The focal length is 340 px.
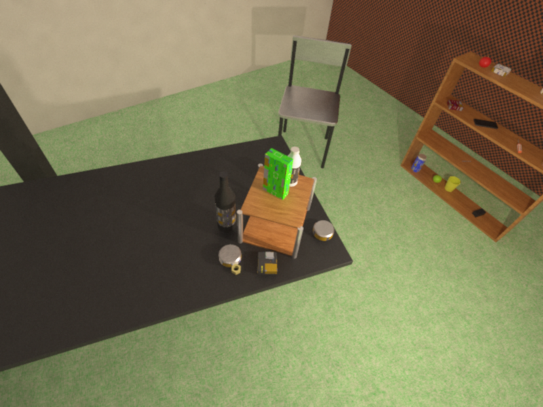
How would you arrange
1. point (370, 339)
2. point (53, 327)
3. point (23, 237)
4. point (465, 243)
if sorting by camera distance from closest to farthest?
point (53, 327) → point (23, 237) → point (370, 339) → point (465, 243)

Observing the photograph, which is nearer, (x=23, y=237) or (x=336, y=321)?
(x=23, y=237)

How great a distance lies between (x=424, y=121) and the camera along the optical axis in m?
2.485

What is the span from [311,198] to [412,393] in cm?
121.1

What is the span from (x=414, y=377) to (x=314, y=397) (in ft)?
1.828

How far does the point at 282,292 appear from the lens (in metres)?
2.058

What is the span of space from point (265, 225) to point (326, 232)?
0.253 metres

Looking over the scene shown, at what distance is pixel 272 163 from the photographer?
1.147 m

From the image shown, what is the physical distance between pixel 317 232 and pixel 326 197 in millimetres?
1246

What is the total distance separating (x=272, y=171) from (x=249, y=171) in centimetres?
44.4

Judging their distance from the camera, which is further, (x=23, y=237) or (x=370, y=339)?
(x=370, y=339)

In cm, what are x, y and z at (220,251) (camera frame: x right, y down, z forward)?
(-19.5, 18.2, 127.4)

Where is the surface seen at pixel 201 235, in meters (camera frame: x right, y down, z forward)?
(-0.284, 0.130, 1.355)

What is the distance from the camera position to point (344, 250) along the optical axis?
135.3cm

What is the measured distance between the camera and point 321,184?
2.655 meters

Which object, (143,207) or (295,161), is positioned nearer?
(295,161)

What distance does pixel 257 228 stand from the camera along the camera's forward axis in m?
1.385

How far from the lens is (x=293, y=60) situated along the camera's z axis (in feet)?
8.245

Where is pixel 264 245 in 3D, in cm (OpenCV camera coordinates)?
(-2.8, 16.6, 133.7)

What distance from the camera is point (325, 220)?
139.9cm

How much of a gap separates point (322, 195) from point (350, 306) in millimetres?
890

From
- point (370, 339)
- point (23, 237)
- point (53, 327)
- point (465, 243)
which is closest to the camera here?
point (53, 327)

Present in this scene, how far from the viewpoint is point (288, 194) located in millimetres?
1268
